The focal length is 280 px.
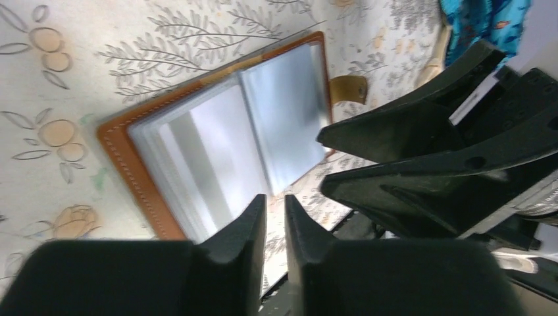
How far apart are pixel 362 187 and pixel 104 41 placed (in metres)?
0.145

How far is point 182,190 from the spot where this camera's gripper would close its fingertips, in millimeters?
59

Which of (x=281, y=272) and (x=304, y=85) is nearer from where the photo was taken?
(x=304, y=85)

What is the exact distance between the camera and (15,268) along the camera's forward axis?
4.80 inches

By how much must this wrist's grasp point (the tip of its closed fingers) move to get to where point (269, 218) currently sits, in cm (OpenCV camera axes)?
(-0.7, 2.8, 8.3)

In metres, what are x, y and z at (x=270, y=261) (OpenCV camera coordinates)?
(-0.009, 0.089, 0.250)

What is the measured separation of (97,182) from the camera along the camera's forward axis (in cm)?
13.5

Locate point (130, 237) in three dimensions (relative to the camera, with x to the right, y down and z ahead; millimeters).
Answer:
(-82, 42, 154)

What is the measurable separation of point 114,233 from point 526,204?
20.6 cm

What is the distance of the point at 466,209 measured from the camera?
15.3cm

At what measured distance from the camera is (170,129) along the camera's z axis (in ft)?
0.493

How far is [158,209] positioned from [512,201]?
0.182 m

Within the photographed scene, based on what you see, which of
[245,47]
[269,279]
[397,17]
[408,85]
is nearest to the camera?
[245,47]

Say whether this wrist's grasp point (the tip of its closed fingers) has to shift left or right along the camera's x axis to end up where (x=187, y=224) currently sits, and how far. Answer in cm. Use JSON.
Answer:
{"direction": "left", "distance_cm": 5.6}

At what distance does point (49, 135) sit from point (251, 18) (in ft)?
0.395

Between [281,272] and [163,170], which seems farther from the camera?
[281,272]

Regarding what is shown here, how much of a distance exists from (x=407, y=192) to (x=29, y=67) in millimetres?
183

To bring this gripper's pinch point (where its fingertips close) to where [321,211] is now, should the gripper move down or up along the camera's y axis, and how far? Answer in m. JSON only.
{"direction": "down", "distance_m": 0.032}

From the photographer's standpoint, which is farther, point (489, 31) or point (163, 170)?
point (489, 31)

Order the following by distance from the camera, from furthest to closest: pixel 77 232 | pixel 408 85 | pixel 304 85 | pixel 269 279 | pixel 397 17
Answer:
pixel 408 85, pixel 397 17, pixel 269 279, pixel 304 85, pixel 77 232

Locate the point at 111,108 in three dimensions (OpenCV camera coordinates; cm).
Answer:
(-7.8, -2.4, 13.0)

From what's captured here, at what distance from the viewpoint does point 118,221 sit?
14.7cm

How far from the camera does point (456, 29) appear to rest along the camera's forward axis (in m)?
0.361

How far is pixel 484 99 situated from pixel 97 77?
0.213 m

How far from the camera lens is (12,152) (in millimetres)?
111

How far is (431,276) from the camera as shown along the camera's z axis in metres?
0.031

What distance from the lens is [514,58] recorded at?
1.690ft
